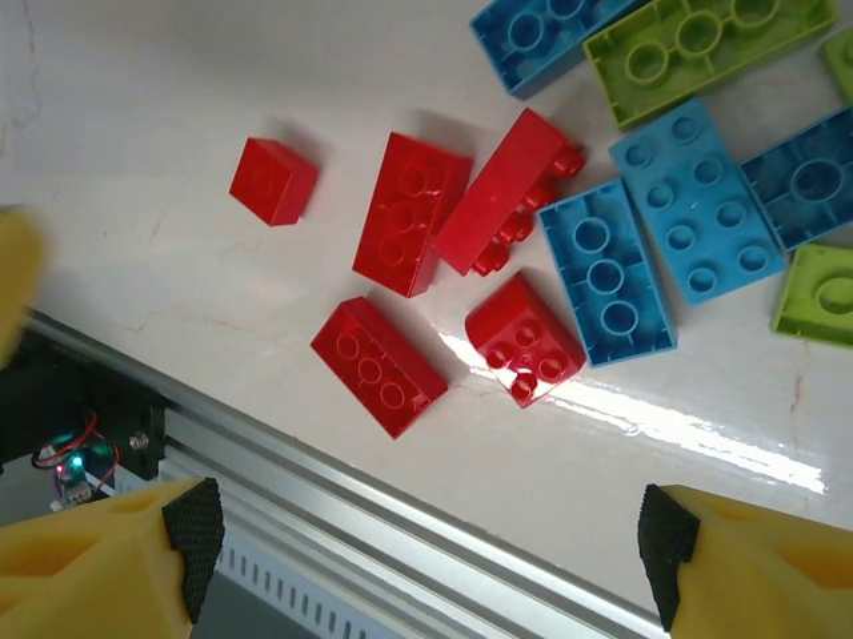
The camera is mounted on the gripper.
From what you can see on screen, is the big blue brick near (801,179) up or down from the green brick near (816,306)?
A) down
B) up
B

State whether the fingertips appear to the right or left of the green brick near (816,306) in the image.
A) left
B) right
A

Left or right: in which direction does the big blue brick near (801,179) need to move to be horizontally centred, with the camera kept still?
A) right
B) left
B

